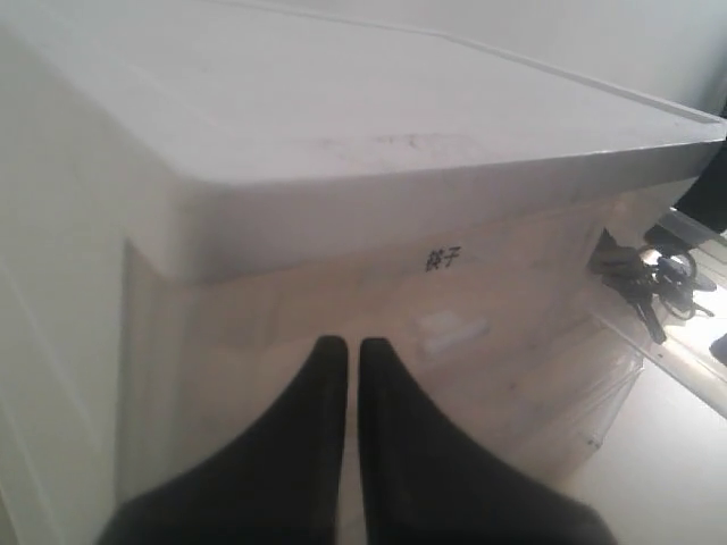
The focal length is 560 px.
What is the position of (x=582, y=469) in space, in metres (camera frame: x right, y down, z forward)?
(0.139, 0.140, 0.356)

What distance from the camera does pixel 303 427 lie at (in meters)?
0.079

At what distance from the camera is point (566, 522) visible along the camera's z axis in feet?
0.164

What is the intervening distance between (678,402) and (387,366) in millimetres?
434

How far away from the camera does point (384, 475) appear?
66 mm

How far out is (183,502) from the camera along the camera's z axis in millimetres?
59

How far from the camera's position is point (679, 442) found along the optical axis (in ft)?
1.311

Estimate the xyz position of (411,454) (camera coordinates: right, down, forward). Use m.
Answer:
(0.006, 0.025, 0.069)

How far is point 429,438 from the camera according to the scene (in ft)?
0.240

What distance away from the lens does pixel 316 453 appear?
0.236ft

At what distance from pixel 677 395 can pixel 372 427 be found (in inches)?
17.94

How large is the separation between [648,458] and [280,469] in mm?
387

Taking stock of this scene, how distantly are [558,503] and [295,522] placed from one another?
0.026 m

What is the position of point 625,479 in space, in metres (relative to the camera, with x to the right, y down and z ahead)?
(0.166, 0.146, 0.355)

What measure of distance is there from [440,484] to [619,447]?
1.238 ft

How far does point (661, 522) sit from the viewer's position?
0.329 m

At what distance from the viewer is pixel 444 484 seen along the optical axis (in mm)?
61
